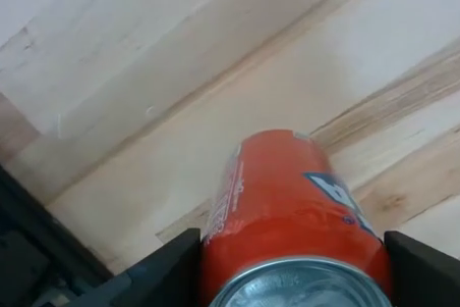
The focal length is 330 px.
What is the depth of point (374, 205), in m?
0.213
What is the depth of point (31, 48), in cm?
17.3
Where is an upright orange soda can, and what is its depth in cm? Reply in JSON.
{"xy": [285, 259], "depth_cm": 7.8}
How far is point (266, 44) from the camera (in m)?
0.175
